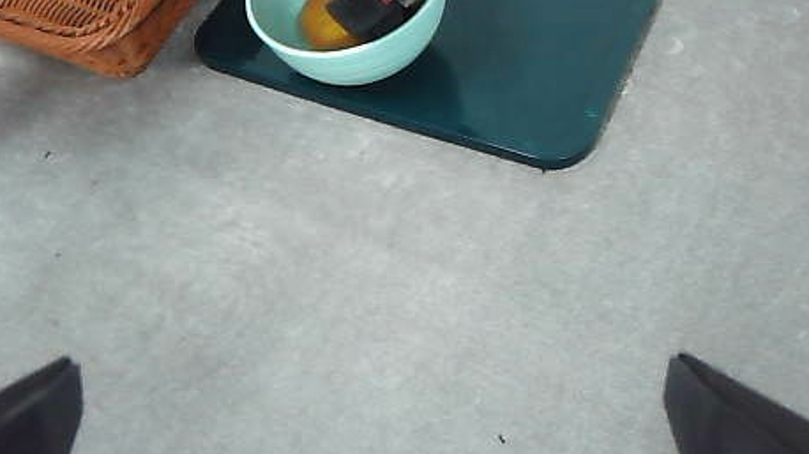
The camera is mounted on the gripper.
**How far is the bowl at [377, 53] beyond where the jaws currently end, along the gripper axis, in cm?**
33.0

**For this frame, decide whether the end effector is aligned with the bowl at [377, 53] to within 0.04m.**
yes

